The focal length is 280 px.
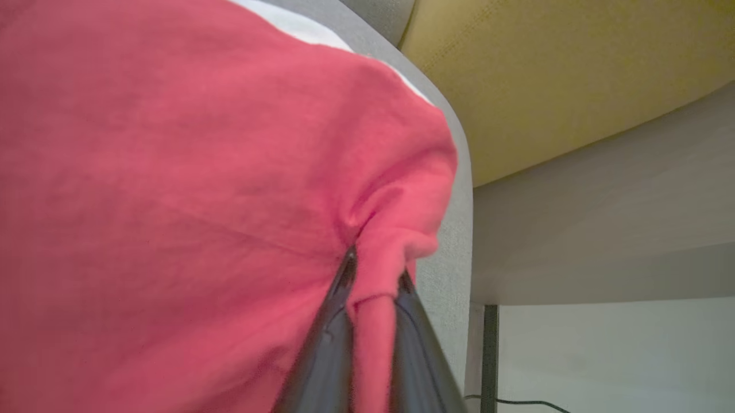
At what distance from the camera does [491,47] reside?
331 millimetres

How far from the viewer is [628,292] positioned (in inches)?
19.42

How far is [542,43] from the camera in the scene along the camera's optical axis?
0.310 m

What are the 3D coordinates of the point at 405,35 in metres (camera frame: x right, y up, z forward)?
(0.055, 0.290, 0.416)

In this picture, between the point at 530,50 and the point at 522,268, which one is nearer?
the point at 530,50

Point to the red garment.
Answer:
(190, 201)

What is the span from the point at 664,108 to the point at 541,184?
0.602 ft

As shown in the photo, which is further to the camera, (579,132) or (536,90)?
(579,132)

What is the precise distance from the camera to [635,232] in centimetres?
37.5

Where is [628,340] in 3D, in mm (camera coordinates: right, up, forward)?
(504, -215, 528)

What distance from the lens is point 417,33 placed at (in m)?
0.396

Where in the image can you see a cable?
[516,401]

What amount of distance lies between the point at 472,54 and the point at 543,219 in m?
0.296

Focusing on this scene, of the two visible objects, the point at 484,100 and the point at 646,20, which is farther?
the point at 484,100

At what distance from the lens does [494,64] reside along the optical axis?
343 millimetres

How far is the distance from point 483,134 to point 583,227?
211 mm

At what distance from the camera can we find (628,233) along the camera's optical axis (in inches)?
15.04

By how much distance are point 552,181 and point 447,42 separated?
0.965 ft

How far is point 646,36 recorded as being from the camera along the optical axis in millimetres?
279
